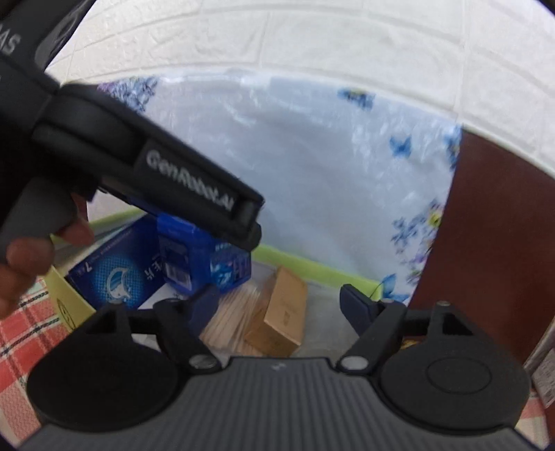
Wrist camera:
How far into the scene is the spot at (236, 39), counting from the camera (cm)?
22.6 cm
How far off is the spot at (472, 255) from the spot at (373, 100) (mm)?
158 mm
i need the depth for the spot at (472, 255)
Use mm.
178 mm
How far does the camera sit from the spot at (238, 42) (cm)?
22.6 cm
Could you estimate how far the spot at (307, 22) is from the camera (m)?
0.198 m
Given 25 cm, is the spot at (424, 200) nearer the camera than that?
Yep
